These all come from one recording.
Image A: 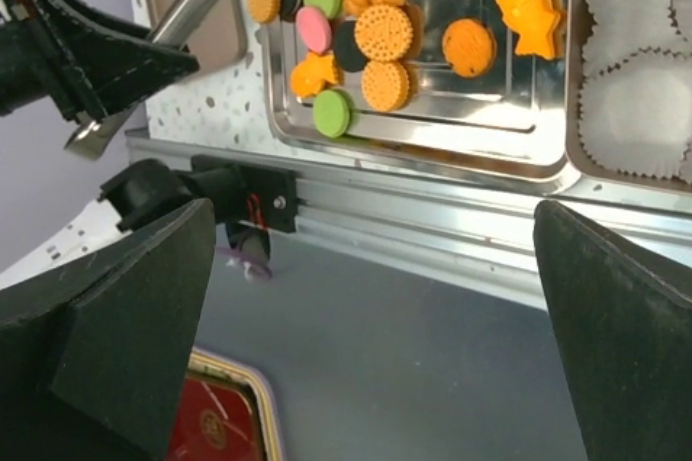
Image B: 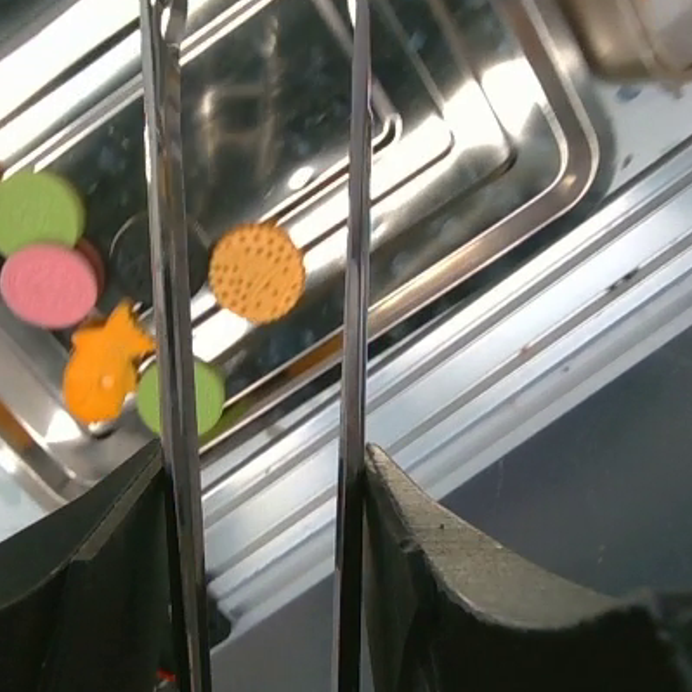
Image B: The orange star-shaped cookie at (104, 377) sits 33.4 cm from the camera.
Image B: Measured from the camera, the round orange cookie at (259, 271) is 32.8 cm away.
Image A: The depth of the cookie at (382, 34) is 46.8 cm.
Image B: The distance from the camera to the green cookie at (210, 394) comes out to 34.8 cm.
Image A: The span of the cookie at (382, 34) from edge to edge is 4.7 cm.
